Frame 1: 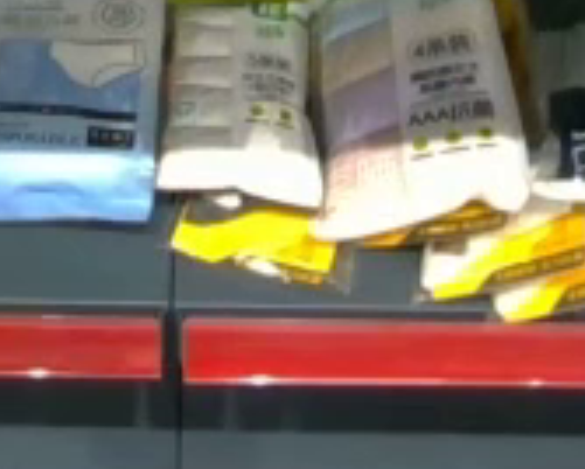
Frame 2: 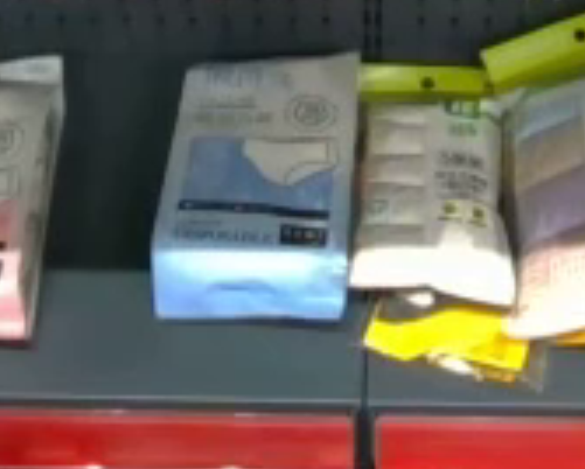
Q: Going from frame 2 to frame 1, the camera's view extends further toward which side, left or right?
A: right
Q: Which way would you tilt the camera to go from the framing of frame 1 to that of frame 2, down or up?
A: up
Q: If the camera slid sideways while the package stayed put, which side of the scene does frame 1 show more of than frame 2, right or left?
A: right
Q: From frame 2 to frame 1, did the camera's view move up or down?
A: down
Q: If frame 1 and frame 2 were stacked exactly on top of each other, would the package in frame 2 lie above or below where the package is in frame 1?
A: below
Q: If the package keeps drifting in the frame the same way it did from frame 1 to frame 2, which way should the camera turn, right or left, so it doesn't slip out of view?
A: right
